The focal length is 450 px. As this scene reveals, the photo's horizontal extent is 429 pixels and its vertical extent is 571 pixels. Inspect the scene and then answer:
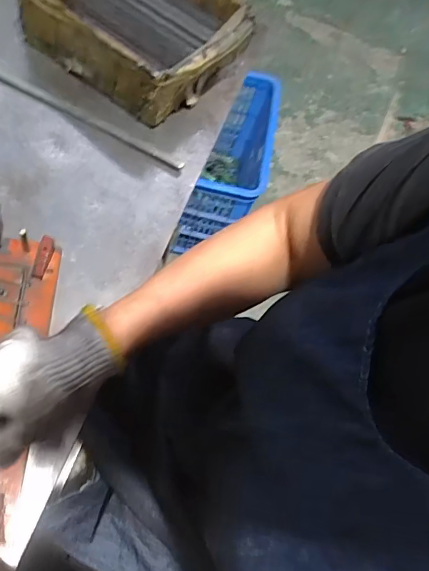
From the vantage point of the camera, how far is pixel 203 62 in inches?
22.30

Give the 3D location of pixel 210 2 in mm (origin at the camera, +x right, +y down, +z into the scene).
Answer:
(-19, -346, 648)

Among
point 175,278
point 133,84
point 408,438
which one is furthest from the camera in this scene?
point 133,84

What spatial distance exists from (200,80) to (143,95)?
0.311 feet

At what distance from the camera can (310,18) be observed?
2040mm

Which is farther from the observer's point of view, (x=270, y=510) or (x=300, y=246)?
(x=300, y=246)

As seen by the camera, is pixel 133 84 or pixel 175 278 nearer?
pixel 175 278

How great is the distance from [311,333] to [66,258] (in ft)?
0.984

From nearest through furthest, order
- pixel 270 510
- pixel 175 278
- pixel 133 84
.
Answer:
pixel 270 510 → pixel 175 278 → pixel 133 84

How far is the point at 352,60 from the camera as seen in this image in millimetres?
1945

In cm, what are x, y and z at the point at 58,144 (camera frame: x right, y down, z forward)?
(-19.3, -16.4, 54.7)

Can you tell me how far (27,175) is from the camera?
51.4cm

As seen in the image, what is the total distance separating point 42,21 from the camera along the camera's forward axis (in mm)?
564

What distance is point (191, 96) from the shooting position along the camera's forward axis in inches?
24.54

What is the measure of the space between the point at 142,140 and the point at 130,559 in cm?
50.3

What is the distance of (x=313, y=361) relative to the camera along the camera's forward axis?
0.278 metres

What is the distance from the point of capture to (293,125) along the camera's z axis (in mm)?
1720

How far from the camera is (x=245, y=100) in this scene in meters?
1.375

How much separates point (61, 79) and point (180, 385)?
0.416 m

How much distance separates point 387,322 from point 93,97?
482mm

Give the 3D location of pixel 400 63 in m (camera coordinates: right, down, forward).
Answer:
(0.643, -0.780, 1.996)

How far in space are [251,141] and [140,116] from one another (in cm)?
90.7
